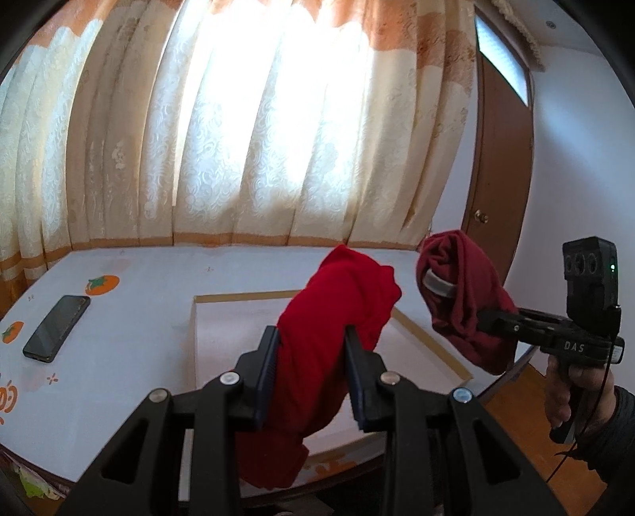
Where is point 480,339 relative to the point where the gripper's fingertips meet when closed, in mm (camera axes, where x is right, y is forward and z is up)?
(127, 12, -16)

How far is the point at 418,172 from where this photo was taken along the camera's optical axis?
0.649 meters

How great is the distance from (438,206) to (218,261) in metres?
0.794

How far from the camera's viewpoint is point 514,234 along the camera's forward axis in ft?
3.807

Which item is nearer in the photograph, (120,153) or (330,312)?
(330,312)

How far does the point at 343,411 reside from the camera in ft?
0.672

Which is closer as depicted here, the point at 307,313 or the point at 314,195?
the point at 307,313

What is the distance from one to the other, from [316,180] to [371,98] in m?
0.310

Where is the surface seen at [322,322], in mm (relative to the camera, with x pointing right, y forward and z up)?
(5, 107, -23)

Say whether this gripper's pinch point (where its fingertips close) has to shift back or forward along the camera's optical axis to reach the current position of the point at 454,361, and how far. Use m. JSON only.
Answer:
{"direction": "forward", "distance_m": 0.116}

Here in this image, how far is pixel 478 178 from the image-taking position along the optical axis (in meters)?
0.843

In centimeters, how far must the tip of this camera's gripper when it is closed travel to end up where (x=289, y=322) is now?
2.8

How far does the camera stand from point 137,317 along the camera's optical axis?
27.1cm

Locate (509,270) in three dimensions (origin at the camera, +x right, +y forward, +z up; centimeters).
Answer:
(143.5, 131.3, 1.4)

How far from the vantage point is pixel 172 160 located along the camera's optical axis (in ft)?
1.409

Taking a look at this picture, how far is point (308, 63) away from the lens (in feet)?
1.373

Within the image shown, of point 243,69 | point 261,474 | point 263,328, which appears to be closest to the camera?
point 261,474

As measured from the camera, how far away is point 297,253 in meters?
0.601

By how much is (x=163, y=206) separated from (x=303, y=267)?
0.360 meters

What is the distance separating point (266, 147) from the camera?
1.598 feet

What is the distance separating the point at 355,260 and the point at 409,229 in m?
0.695

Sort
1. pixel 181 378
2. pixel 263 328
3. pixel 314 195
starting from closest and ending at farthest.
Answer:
pixel 181 378
pixel 263 328
pixel 314 195

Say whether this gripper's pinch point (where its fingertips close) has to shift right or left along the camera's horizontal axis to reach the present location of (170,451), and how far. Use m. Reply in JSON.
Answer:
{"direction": "left", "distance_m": 0.040}

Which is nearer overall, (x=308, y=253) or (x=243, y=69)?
(x=243, y=69)

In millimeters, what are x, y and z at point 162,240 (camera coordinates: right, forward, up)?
(-362, 513, 78)

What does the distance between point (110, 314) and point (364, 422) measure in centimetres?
36.1

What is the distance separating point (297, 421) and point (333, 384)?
0.91 inches
